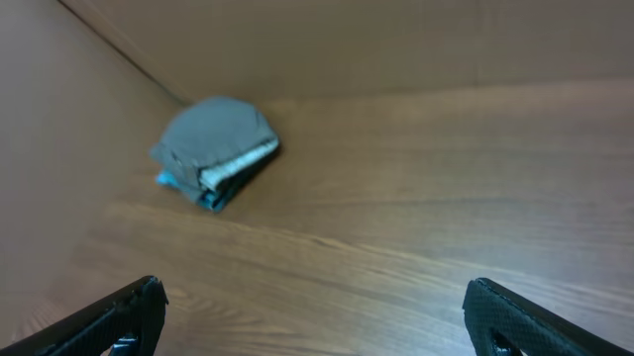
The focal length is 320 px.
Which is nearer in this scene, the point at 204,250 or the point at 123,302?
the point at 123,302

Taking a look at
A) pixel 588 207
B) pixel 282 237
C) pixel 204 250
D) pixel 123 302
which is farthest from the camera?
pixel 204 250

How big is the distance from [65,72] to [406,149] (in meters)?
0.88

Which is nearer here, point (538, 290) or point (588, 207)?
point (538, 290)

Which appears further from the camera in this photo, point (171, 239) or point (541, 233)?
point (171, 239)

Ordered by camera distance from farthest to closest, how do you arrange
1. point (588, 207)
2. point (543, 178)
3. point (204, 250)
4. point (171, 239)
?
1. point (171, 239)
2. point (204, 250)
3. point (543, 178)
4. point (588, 207)

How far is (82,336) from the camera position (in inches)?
2.47

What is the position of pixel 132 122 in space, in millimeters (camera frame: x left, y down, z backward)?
(564, -169, -991)

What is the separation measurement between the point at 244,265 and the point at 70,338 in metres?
0.59

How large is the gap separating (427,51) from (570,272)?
1.424 ft

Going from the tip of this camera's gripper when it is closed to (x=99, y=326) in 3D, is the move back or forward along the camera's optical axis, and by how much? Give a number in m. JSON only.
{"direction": "back", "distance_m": 0.027}

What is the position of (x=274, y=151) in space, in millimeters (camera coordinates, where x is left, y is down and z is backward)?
(94, -60, -776)

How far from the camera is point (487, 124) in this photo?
0.59 meters

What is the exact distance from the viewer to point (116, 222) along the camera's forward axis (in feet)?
2.87

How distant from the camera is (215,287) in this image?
0.62 metres

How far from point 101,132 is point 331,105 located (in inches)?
26.38

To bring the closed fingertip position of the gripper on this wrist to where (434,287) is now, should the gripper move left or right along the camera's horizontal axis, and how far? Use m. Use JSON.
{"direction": "right", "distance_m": 0.176}

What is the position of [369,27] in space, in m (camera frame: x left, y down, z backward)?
(-0.105, -0.287, -0.613)

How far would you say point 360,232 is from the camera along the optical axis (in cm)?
56.5

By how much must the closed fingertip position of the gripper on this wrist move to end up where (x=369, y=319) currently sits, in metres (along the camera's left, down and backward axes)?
(-0.082, 0.180, -0.384)

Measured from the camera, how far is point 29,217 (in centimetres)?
79.7

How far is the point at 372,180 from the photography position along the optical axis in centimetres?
61.7

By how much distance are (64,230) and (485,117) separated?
3.490ft

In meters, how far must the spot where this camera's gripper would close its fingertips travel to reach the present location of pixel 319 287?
0.47

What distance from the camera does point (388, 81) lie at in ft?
2.34

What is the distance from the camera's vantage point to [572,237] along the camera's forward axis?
0.43 metres

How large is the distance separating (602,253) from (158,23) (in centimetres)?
96.6
